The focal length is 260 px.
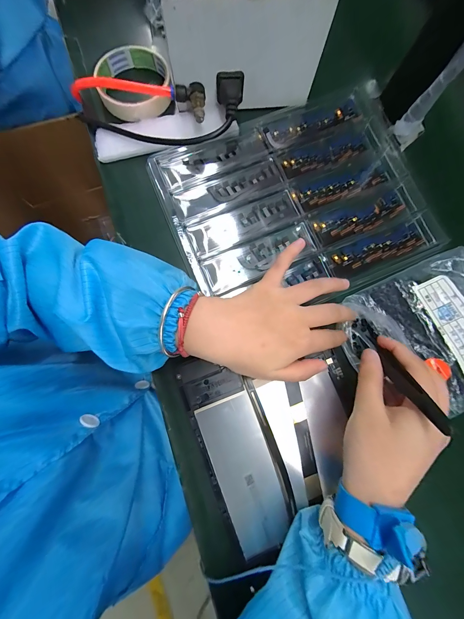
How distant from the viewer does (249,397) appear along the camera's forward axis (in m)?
0.24

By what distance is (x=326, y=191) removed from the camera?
0.985 ft

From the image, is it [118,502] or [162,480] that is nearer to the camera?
[118,502]

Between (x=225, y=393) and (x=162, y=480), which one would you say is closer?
(x=225, y=393)

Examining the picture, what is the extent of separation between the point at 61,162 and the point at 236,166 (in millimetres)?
481

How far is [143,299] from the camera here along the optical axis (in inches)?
7.93

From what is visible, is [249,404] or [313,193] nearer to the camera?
[249,404]

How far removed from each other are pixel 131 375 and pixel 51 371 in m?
0.13

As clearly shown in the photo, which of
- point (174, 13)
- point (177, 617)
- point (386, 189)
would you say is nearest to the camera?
point (174, 13)

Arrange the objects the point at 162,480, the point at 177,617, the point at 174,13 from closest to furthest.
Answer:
the point at 174,13 < the point at 162,480 < the point at 177,617

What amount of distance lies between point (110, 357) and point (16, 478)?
10.5 cm

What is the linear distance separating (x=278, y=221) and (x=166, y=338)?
0.576 ft

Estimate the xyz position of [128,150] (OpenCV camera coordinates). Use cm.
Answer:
(-11.7, -17.9, 29.8)

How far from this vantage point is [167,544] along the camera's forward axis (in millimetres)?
349

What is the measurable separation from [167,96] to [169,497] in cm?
48.9

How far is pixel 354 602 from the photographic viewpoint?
159 mm

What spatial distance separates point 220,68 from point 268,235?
0.581ft

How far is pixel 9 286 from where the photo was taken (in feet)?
0.70

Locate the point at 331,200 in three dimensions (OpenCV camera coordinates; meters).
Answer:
(0.113, -0.123, 0.298)

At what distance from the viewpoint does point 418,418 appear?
0.577 feet

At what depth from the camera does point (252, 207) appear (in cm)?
28.9

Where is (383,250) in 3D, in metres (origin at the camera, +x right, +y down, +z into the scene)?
(0.168, -0.065, 0.291)

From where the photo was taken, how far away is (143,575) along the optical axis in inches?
12.65
